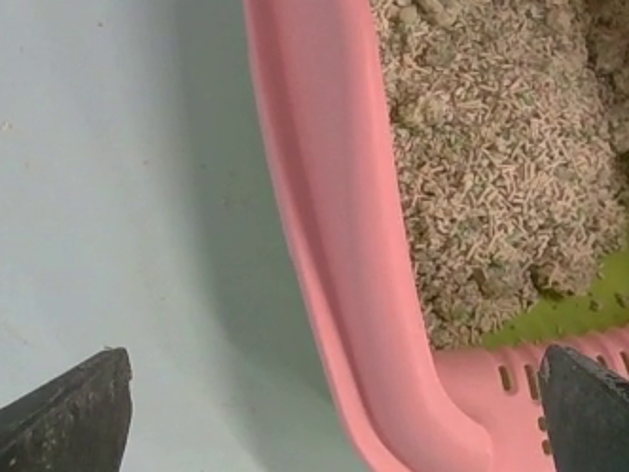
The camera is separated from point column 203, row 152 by 16.1 inches.
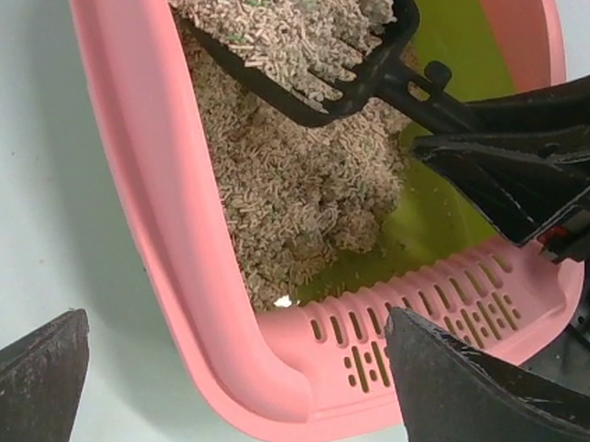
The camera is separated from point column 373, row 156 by 15.9 inches.
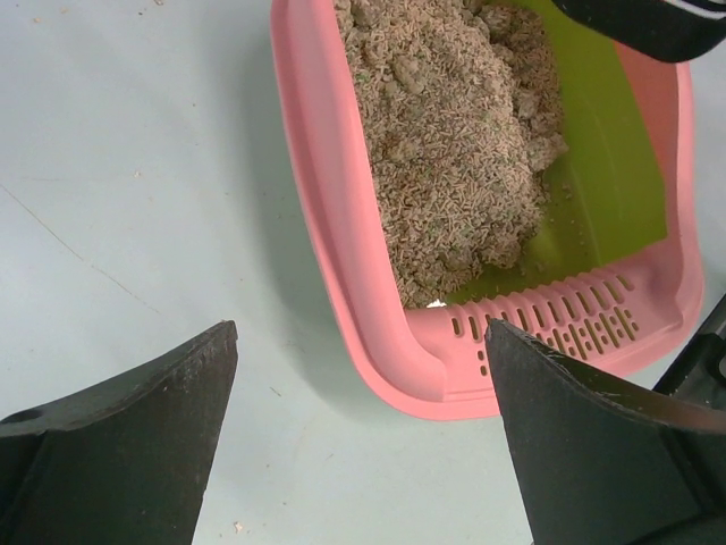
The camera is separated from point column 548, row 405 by 3.9 inches.
